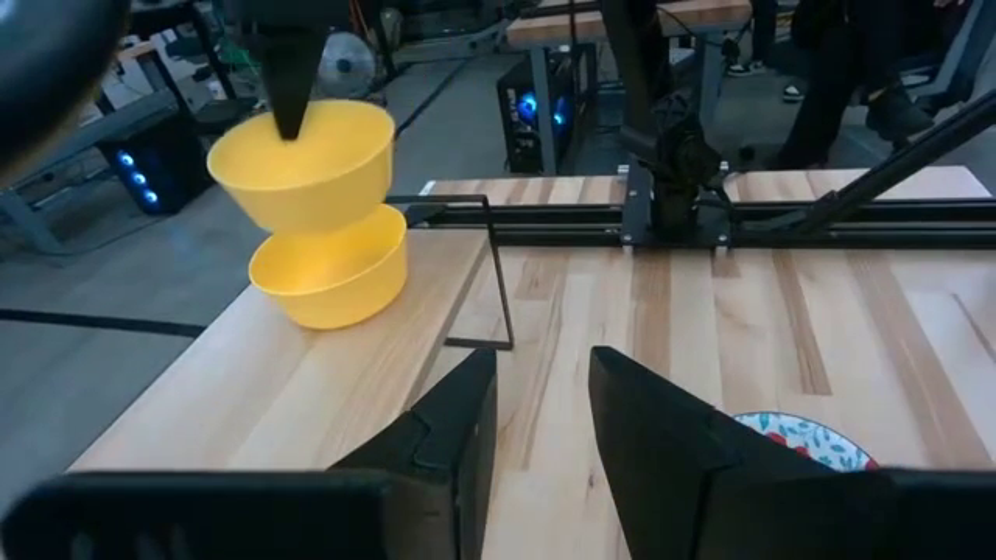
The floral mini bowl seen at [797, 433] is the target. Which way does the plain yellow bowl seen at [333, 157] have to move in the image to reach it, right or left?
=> Right
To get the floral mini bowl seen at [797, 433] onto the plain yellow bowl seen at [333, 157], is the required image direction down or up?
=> Up
